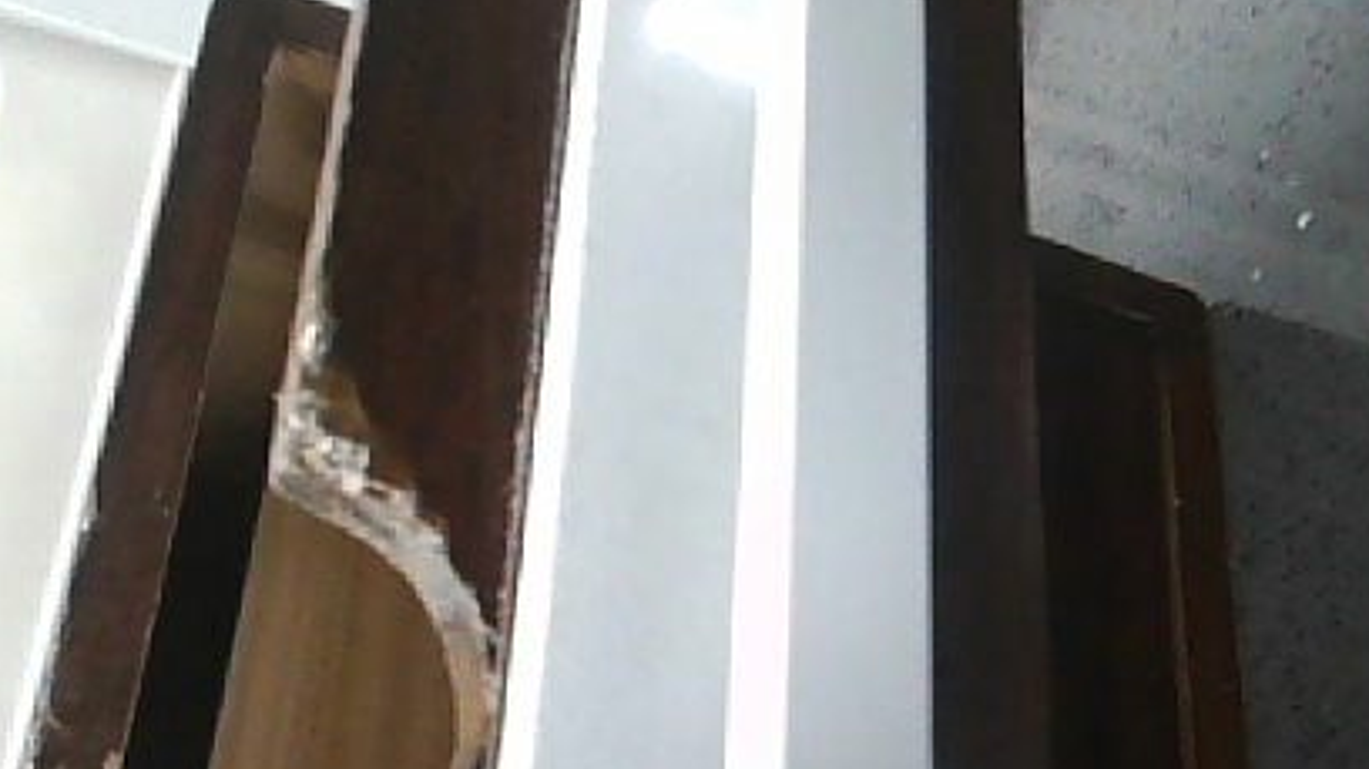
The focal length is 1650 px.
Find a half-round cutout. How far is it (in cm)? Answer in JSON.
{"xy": [374, 713], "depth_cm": 13.2}
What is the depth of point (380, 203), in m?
0.148
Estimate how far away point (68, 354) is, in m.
0.258
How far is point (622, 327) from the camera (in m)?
0.143
